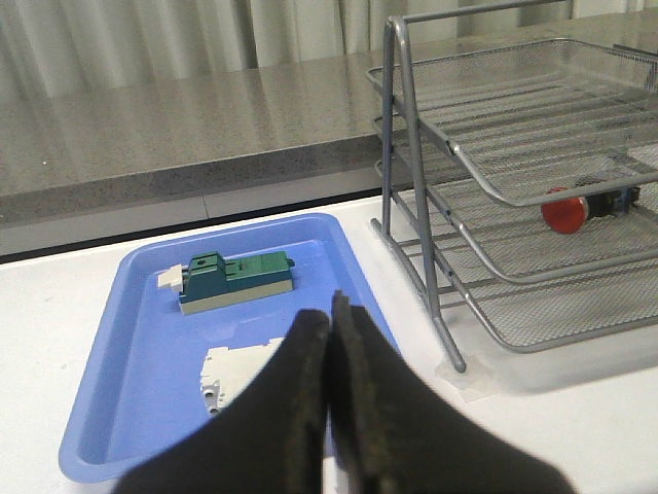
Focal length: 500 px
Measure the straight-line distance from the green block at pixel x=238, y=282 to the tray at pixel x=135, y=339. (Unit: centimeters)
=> approximately 12 cm
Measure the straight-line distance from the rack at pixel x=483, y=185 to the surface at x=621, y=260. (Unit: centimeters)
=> approximately 13 cm
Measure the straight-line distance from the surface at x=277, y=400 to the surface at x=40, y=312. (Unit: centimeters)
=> approximately 61 cm
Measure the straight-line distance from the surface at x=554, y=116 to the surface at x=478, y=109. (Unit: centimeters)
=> approximately 8 cm
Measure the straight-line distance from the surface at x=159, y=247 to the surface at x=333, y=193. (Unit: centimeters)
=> approximately 25 cm
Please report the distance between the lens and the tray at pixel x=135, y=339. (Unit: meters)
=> approximately 0.52 m
